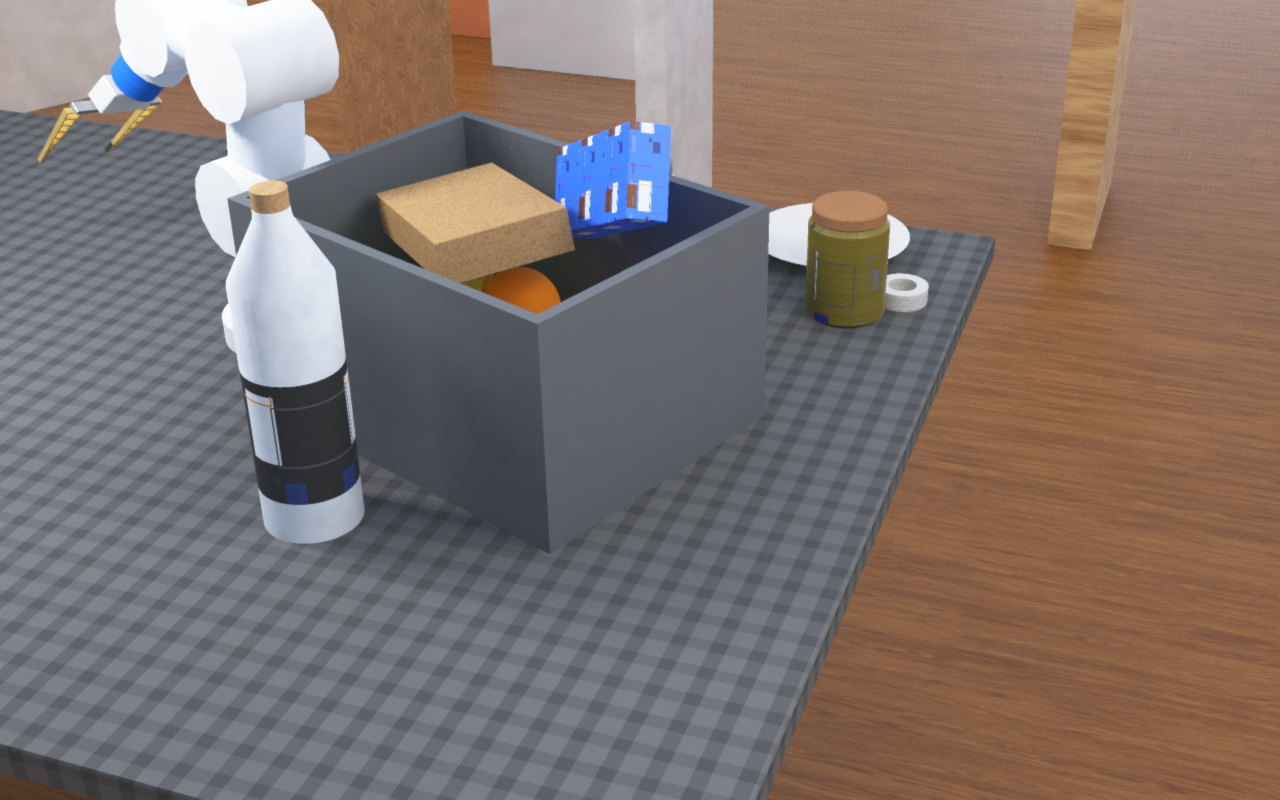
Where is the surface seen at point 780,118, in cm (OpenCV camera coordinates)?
(35.6, -71.2, 408.3)

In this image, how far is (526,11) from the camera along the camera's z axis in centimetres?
436.1

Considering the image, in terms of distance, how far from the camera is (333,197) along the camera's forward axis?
5.160 ft

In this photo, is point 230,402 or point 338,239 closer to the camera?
point 338,239

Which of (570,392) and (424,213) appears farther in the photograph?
(424,213)

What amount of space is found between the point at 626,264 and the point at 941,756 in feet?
2.790

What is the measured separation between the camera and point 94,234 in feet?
6.454

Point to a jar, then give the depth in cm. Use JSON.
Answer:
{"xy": [847, 259], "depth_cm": 167.3}

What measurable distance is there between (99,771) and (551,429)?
0.429 metres

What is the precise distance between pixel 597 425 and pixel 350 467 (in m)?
0.217

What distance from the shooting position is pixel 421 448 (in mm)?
1439

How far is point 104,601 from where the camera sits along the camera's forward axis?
4.343 feet

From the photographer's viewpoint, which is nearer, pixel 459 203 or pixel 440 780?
pixel 440 780

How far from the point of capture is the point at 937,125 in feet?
13.195

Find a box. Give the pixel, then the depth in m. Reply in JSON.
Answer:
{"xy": [474, 223], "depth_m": 1.436}

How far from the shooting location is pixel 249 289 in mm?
1278

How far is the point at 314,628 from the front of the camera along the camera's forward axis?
4.227 ft

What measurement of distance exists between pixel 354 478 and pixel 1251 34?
394.7 centimetres

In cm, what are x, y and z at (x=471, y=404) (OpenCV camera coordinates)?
(-14.2, 0.4, 136.2)
